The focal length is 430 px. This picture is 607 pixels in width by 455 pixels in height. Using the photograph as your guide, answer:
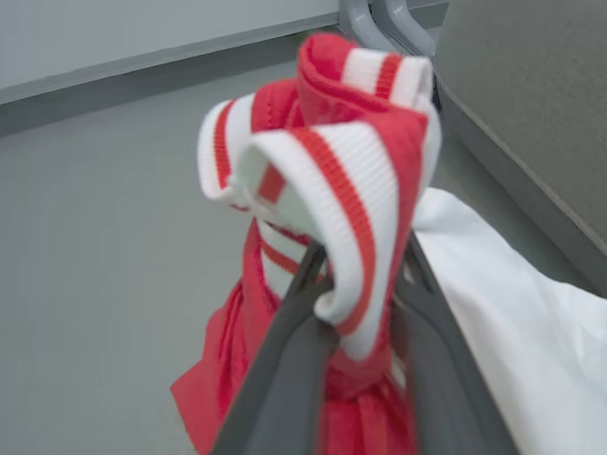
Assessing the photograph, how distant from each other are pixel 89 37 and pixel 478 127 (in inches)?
18.98

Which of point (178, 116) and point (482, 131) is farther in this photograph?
point (178, 116)

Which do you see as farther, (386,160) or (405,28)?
(405,28)

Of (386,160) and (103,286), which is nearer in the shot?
(386,160)

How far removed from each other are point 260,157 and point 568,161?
0.389 m

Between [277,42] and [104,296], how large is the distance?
502mm

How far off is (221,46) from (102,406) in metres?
0.482

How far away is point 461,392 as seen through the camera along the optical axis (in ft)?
0.212

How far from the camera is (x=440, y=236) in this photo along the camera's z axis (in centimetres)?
10.4

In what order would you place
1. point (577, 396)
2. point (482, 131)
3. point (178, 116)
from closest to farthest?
point (577, 396)
point (482, 131)
point (178, 116)

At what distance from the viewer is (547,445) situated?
8.2 cm

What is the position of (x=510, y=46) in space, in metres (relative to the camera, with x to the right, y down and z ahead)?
(0.197, -0.174, 0.381)

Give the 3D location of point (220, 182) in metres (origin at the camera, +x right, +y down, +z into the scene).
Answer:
(-0.019, -0.011, 0.104)

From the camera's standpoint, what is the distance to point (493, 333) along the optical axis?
0.091 m

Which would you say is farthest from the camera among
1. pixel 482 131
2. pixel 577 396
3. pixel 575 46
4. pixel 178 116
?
pixel 178 116

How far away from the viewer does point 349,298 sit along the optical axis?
2.73 inches

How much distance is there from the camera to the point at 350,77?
0.079 meters

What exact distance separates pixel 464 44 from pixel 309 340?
18.20 inches

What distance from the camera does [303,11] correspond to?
0.635m

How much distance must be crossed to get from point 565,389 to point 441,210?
0.049 meters

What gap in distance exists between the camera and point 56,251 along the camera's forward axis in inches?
20.12

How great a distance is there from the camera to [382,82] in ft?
0.251

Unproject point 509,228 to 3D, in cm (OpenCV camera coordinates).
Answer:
(25.9, 0.2, 51.1)
